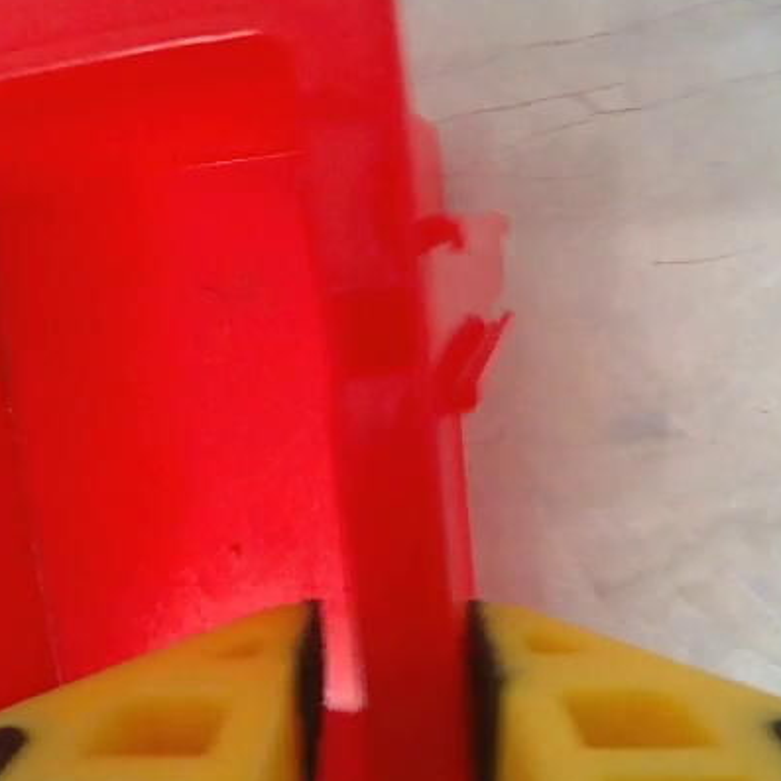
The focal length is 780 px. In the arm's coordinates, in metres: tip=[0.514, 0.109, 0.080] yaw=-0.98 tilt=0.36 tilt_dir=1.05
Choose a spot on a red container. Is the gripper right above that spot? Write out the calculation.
Red container: at (124, 296)
Spot straight below the gripper: (392, 644)
Gap right in the picture ~ -0.064 m
Gap up in the picture ~ 0.038 m
Picture right, in the arm's axes = (cos(yaw), sin(yaw)) = (cos(-0.98), sin(-0.98)) = (0.557, -0.830)
Picture up, in the arm's axes = (-sin(yaw), cos(yaw)) = (0.830, 0.557)
Move = gap right * picture right + gap up * picture up = -0.064 * (0.557, -0.830) + 0.038 * (0.830, 0.557) = (-0.004, 0.074) m
New position = tip + move = (0.514, 0.109) + (-0.004, 0.074) = (0.510, 0.183) m
Length of the move = sqrt((-0.004)**2 + 0.074**2) = 0.074 m
Lined up (within 0.02 m)? 0.074 >= 0.02, so no
